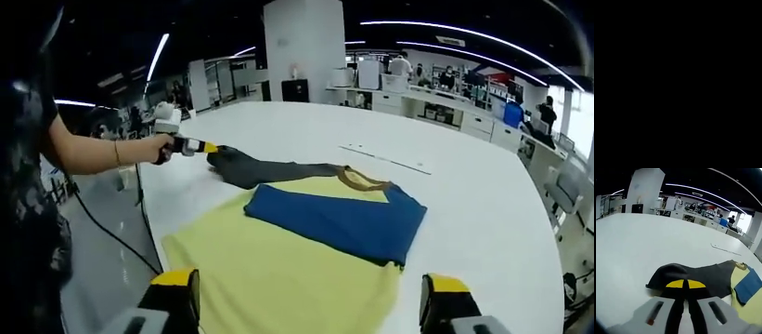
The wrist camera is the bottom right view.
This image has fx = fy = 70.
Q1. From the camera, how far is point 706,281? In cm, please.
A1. The depth is 19.5 cm.

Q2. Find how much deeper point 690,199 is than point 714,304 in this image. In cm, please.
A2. It's 514.1 cm deeper.

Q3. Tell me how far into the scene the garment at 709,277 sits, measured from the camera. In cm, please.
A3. It's about 21.1 cm away.

